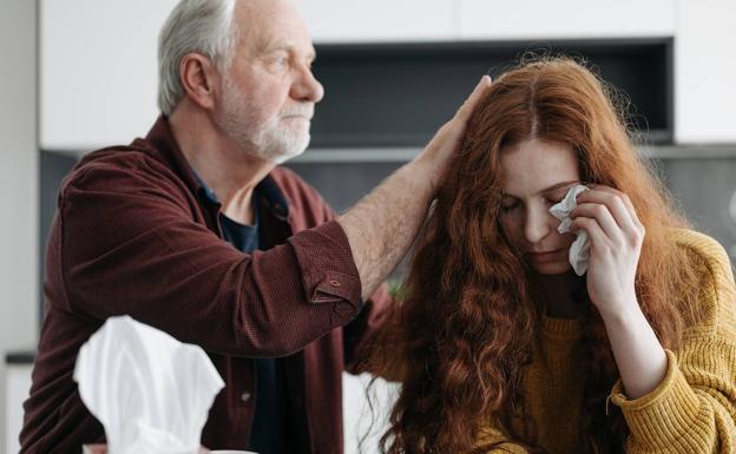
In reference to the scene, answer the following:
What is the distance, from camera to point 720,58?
10.2ft

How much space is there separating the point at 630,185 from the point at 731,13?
1949 millimetres

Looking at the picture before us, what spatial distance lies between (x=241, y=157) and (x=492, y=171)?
0.59 metres

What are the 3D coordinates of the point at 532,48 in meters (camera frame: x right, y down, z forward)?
(0.56, -0.61, 3.23)

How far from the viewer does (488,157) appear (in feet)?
4.65

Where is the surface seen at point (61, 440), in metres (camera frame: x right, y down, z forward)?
(-0.52, 0.36, 1.58)

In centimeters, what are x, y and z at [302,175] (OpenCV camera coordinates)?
(-25, -20, 355)

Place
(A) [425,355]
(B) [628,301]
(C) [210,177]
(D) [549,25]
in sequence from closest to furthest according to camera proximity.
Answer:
(B) [628,301] → (A) [425,355] → (C) [210,177] → (D) [549,25]

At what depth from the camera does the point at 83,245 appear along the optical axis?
5.02 feet

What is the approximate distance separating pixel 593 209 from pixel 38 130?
2.53 metres

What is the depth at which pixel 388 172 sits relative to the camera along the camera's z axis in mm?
3549

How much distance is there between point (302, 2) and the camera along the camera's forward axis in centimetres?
320

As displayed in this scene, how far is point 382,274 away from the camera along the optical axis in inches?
57.9

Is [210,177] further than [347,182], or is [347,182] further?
[347,182]

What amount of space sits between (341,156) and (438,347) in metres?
2.02

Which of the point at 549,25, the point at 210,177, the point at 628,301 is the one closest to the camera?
the point at 628,301

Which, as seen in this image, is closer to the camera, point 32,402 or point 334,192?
point 32,402

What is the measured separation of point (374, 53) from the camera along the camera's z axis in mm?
3365

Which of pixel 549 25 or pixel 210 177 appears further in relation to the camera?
pixel 549 25

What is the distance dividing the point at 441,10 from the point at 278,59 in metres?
1.48

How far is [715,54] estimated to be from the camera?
10.2 ft

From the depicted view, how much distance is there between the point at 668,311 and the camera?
4.47 feet

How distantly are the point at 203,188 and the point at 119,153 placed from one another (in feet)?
0.52
